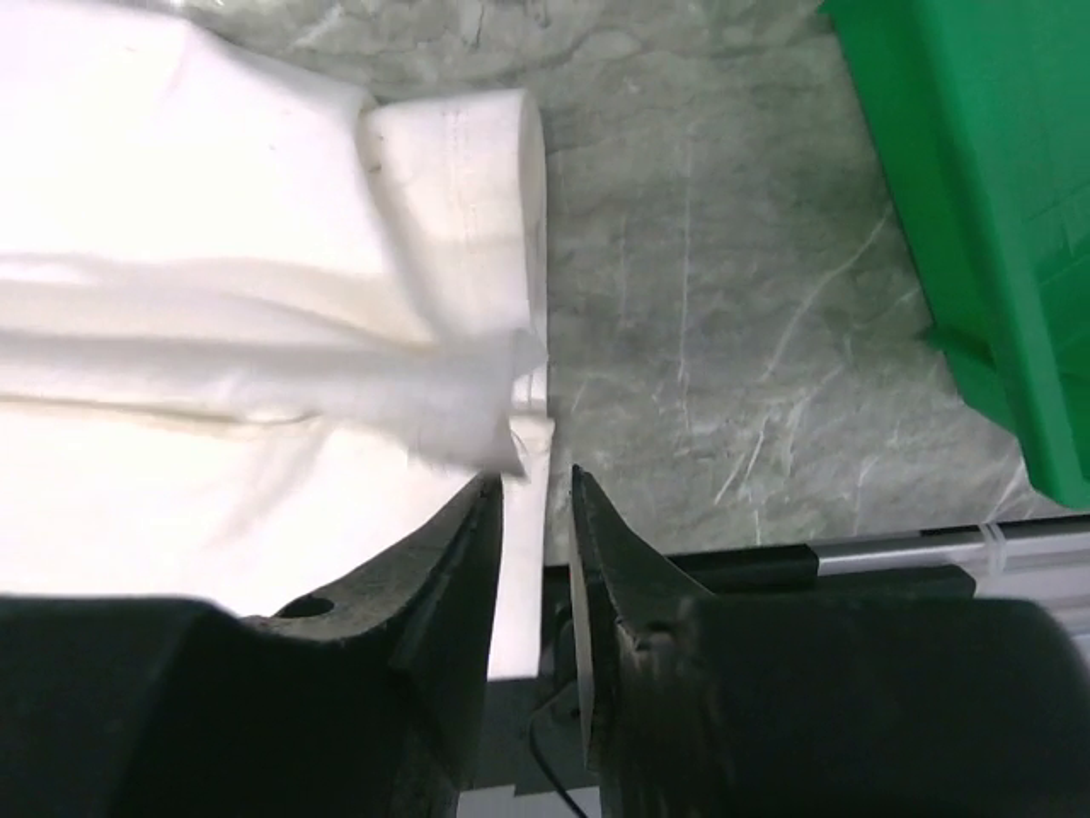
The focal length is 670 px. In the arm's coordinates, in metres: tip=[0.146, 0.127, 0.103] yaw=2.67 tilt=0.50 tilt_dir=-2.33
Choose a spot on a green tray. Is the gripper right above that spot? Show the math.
Green tray: pixel (975, 86)
Where the gripper would land: (507, 365)
Gap right in the picture ≈ 0.112 m
Gap up in the picture ≈ 0.084 m
Picture right, in the arm's axes = (cos(yaw), sin(yaw)) = (cos(2.67), sin(2.67)) = (-0.891, 0.454)
Picture up, in the arm's axes = (-sin(yaw), cos(yaw)) = (-0.454, -0.891)
Move = gap right × picture right + gap up × picture up = 0.112 × (-0.891, 0.454) + 0.084 × (-0.454, -0.891) = (-0.138, -0.024) m
Target = tip + move = (0.146, 0.127) + (-0.138, -0.024) = (0.008, 0.103) m
Length of the move = √((-0.138)² + (-0.024)²) = 0.140 m
Lined up (within 0.02 m)? 0.140 ≥ 0.02, so no
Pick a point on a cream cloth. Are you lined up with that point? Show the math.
Cream cloth: pixel (232, 246)
Where the gripper would land: (507, 365)
Gap right in the picture ≈ -0.082 m
Gap up in the picture ≈ 0.041 m
Picture right, in the arm's axes = (cos(yaw), sin(yaw)) = (cos(2.67), sin(2.67)) = (-0.891, 0.454)
Picture up, in the arm's axes = (-sin(yaw), cos(yaw)) = (-0.454, -0.891)
Move = gap right × picture right + gap up × picture up = -0.082 × (-0.891, 0.454) + 0.041 × (-0.454, -0.891) = (0.054, -0.074) m
Target = tip + move = (0.146, 0.127) + (0.054, -0.074) = (0.200, 0.053) m
Length of the move = √(0.054² + (-0.074)²) = 0.092 m
Lined up (within 0.02 m)? 0.092 ≥ 0.02, so no
